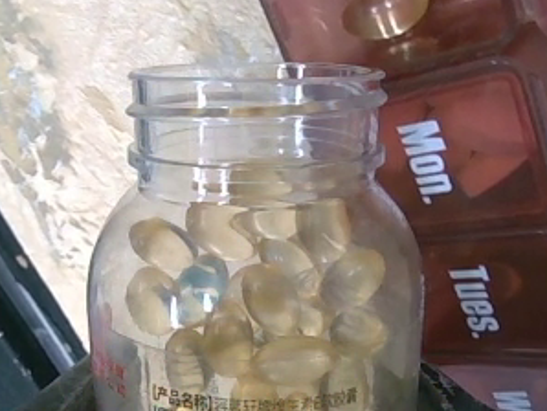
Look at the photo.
A straight line from the point at (456, 48) to the dark red organizer strip located at (494, 189) would be 2.3 cm long.
Between the dark red organizer strip located at (494, 189) and the point at (239, 4), the lens is nearest to the dark red organizer strip located at (494, 189).
The depth of the point at (456, 48) is 11.3 cm.
The point at (509, 257) lies at roughly 12.0 cm from the camera.
For the point at (439, 410) versus the point at (478, 344), closer to the camera is the point at (439, 410).
The camera sees the point at (289, 2) at a depth of 12.3 cm.
The z-distance from the camera to the point at (498, 230) is 11.9 cm.
